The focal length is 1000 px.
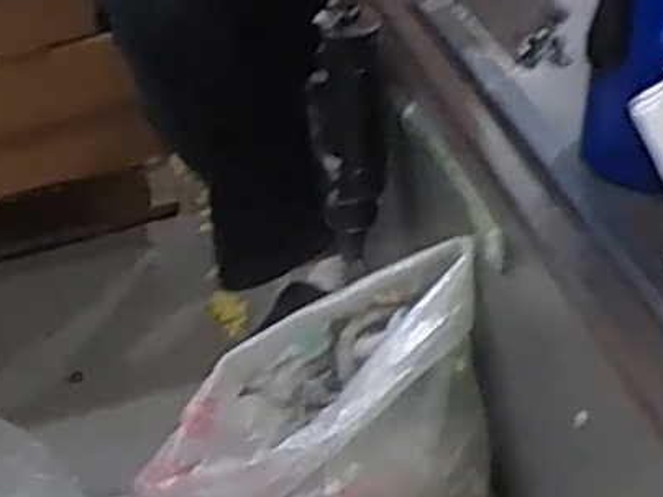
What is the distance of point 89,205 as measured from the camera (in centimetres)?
143.4

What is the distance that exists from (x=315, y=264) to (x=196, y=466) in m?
0.358

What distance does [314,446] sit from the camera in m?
0.668

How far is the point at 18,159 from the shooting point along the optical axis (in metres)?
1.332

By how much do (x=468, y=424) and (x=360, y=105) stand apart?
236mm

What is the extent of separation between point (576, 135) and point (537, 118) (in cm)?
2.5

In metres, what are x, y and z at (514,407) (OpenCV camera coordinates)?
(0.125, 0.109, 0.677)

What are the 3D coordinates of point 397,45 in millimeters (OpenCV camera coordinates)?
(46, -140, 689)

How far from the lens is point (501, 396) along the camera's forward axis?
68.3 centimetres

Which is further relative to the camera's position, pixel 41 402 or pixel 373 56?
pixel 41 402

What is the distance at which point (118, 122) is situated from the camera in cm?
135.5

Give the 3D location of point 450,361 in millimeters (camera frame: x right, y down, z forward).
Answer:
(80, 76, 669)

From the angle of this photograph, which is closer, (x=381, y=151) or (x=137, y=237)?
(x=381, y=151)

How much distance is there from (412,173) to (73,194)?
0.772 meters

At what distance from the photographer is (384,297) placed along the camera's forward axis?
0.725 metres

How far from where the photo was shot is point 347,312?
28.55 inches

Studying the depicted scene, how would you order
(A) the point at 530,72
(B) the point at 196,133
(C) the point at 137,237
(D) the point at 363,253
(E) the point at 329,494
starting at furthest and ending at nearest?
1. (C) the point at 137,237
2. (B) the point at 196,133
3. (D) the point at 363,253
4. (E) the point at 329,494
5. (A) the point at 530,72

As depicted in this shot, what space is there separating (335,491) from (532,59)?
320mm

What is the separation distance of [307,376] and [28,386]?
67.9cm

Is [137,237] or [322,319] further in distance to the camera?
[137,237]

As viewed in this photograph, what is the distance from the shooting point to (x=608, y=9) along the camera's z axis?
0.484 metres

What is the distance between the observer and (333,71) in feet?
2.308

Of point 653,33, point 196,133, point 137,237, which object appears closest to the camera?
point 653,33
